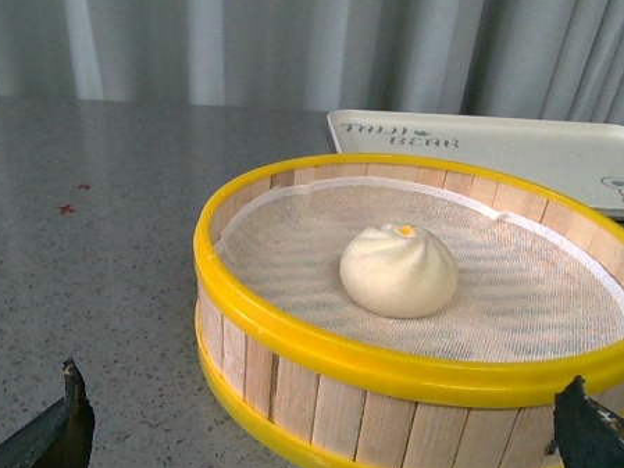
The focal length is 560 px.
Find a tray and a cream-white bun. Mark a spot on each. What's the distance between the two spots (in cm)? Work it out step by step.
Tray: at (620, 170), depth ≈ 57.5 cm
Cream-white bun: at (398, 270), depth ≈ 25.8 cm
Offset across the image ≈ 32.9 cm
Depth offset = 57.5 - 25.8 = 31.7 cm
Straight-line distance = √(offset across the image² + depth offset²) = √(32.9² + 31.7²) = 45.7 cm
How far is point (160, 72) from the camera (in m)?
0.716
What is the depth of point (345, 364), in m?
0.187
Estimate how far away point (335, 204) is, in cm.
35.8
